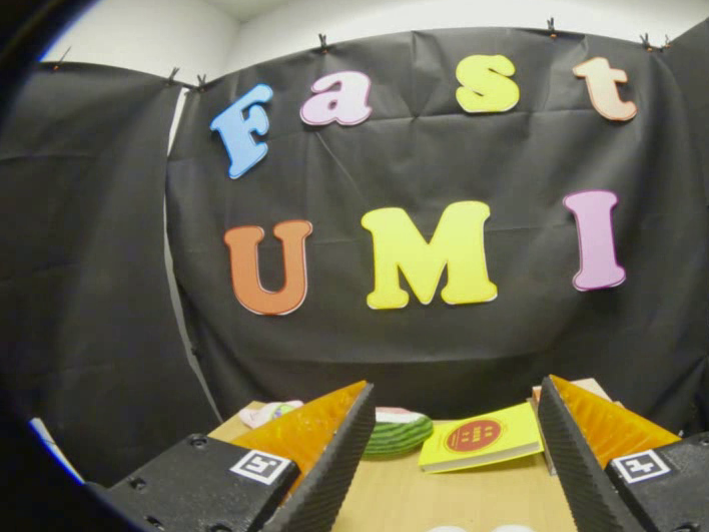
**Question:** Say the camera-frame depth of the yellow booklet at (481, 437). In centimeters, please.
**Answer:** 56.5

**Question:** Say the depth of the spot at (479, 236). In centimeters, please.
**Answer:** 78.5

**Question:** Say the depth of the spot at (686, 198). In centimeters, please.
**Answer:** 54.6

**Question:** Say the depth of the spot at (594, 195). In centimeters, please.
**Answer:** 66.9

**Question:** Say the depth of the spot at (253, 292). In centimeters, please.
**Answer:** 100.0

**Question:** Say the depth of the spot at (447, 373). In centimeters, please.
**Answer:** 81.0

